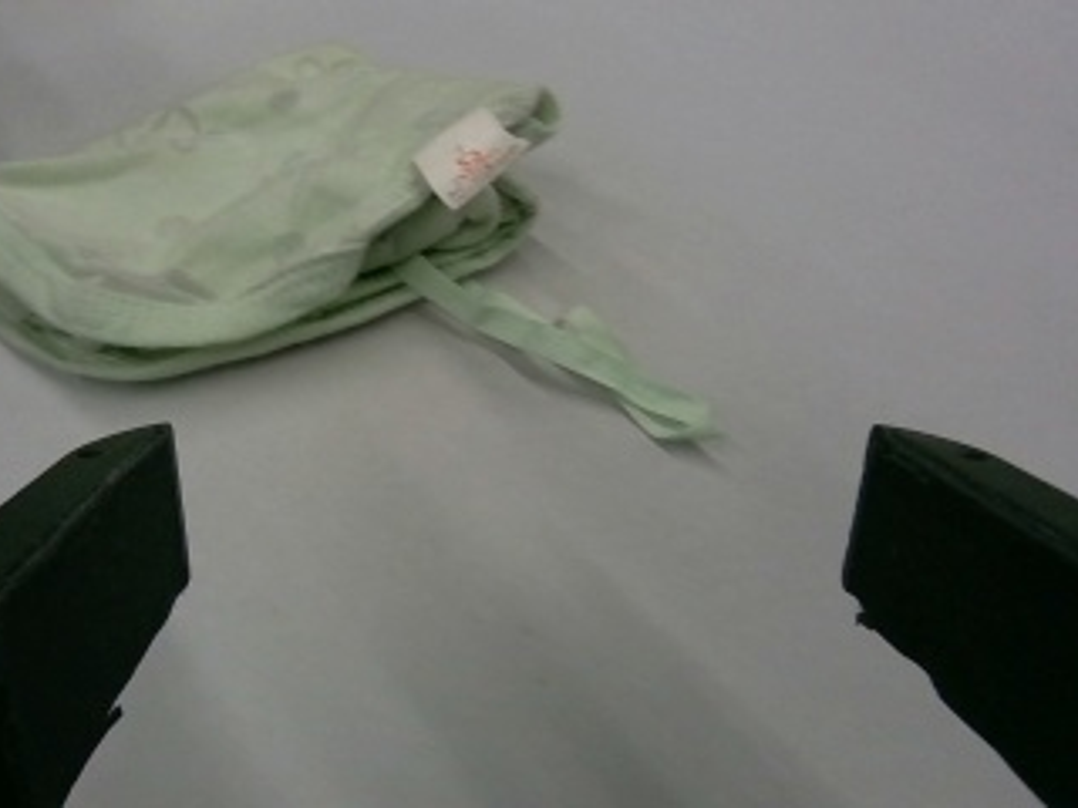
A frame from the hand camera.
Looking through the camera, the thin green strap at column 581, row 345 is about 17.4 cm away.
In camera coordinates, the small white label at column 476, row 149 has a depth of 15.6 cm.
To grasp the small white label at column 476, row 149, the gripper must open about 1.9 cm.
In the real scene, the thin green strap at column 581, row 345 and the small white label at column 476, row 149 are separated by 5.1 cm, point to point.
